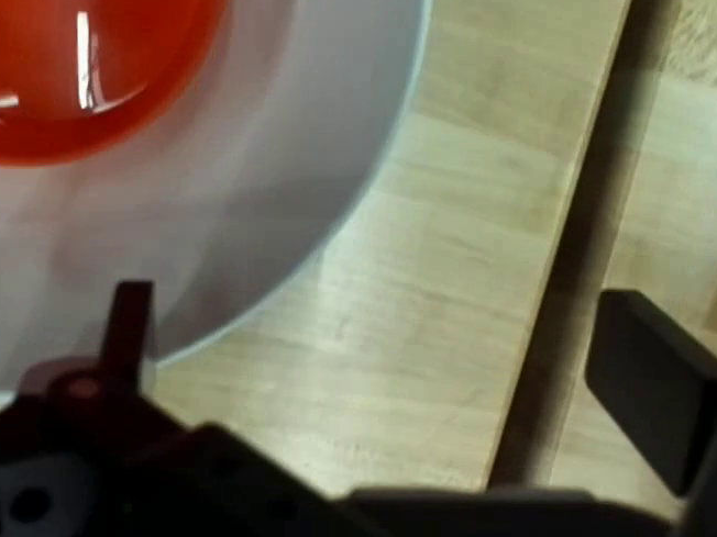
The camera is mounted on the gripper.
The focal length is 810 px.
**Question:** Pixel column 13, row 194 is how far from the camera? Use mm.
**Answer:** around 209 millimeters

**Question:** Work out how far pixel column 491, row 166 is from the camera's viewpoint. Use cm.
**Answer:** around 26.7 centimeters

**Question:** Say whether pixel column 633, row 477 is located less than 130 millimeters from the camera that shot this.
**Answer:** no

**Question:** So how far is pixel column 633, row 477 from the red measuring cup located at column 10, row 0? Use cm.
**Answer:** around 25.5 centimeters

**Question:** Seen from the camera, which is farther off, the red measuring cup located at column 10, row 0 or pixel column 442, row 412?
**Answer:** pixel column 442, row 412

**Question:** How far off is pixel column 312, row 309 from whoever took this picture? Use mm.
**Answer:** around 255 millimeters

